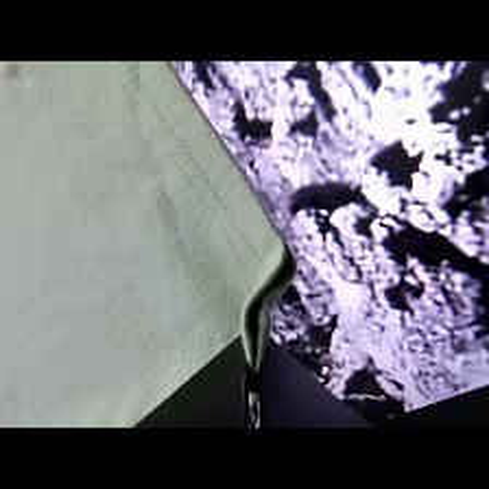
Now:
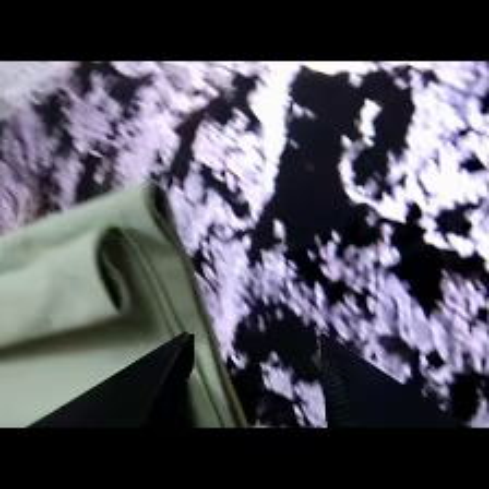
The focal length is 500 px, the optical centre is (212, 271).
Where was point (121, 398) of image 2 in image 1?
on the gripper
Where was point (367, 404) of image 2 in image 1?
on the gripper
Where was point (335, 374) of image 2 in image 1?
on the gripper
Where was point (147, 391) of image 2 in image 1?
on the gripper
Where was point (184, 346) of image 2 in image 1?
on the gripper
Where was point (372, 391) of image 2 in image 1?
on the gripper
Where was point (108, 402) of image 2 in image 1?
on the gripper
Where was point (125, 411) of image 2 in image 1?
on the gripper
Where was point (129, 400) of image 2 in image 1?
on the gripper
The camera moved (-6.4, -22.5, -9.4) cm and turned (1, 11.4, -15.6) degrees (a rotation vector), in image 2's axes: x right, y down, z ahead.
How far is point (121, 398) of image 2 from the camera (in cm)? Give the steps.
Same point in image 1: it moves with the camera, so can't triangulate
Depth by eye ≈ 11.6 cm
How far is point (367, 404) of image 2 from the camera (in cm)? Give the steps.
Same point in image 1: it moves with the camera, so can't triangulate
Depth by eye ≈ 11.5 cm
